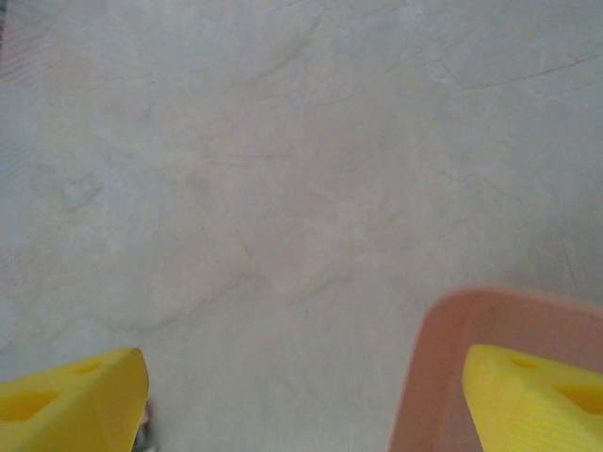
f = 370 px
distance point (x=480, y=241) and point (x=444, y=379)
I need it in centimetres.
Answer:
About 5.9 cm apart.
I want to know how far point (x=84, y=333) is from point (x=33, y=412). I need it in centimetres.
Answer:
Approximately 30.5 cm.
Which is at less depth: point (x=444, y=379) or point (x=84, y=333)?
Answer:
It's point (x=444, y=379).
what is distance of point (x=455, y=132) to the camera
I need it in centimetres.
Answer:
15.9 cm, roughly.
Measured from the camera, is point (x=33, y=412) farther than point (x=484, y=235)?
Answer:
no
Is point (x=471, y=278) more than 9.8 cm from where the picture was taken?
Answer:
yes
